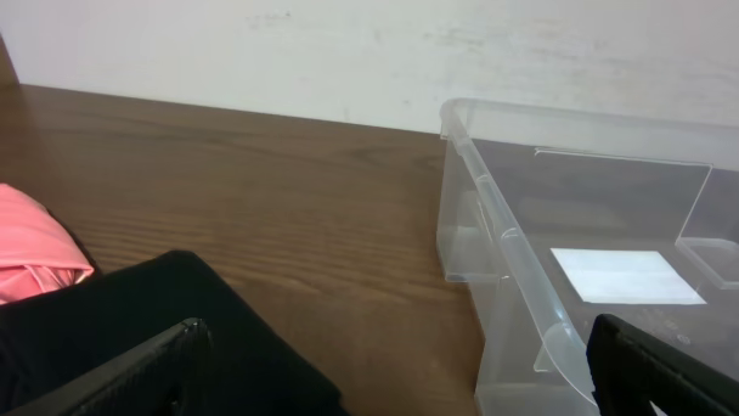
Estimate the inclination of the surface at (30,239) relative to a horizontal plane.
approx. 24 degrees
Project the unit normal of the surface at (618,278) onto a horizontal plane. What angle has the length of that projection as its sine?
approx. 2 degrees
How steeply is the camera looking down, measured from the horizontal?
approx. 35 degrees
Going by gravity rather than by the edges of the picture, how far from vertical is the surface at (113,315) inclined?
approx. 79 degrees
